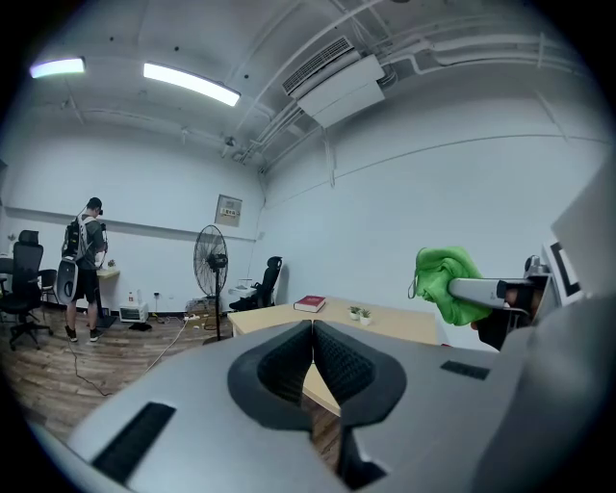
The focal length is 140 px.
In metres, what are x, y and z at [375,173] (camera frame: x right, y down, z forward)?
(0.650, -0.757, 1.322)

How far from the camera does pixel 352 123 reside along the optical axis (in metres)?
1.54

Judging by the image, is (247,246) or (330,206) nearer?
(330,206)

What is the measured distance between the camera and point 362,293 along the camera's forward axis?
4.350ft

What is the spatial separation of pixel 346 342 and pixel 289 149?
2.78 meters

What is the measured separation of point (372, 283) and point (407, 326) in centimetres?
59.8

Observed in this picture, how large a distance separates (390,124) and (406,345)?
1984 millimetres

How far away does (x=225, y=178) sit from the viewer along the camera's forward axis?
7.782ft

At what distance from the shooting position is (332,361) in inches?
2.96

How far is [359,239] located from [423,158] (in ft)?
3.21

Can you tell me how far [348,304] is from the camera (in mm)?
1170

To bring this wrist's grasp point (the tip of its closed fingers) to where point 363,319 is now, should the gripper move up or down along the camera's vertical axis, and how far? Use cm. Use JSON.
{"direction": "down", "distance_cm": 35.4}

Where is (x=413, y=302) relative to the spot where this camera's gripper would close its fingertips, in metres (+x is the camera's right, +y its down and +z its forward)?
(0.807, 0.387, 0.885)

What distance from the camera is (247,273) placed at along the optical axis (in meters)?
2.65

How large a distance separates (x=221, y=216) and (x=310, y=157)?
1.83m

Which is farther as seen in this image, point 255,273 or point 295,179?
point 255,273

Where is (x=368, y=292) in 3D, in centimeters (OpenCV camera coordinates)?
(52.6, 41.3, 128.5)

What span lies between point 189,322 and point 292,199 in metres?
2.47

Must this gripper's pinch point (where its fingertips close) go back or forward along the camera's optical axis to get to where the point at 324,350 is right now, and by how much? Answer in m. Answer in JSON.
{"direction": "back", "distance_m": 0.026}

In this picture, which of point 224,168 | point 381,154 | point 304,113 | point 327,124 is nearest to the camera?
point 381,154

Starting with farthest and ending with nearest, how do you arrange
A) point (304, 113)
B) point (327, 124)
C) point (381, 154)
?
point (304, 113), point (327, 124), point (381, 154)

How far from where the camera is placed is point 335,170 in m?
1.68

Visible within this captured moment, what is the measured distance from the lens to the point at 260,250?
2665 millimetres

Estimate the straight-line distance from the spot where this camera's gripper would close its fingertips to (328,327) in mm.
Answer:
20

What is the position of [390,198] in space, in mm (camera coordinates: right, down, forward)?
(723, -455, 1216)

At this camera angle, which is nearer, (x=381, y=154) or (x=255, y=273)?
(x=381, y=154)

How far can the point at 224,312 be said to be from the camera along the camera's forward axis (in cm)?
232.1
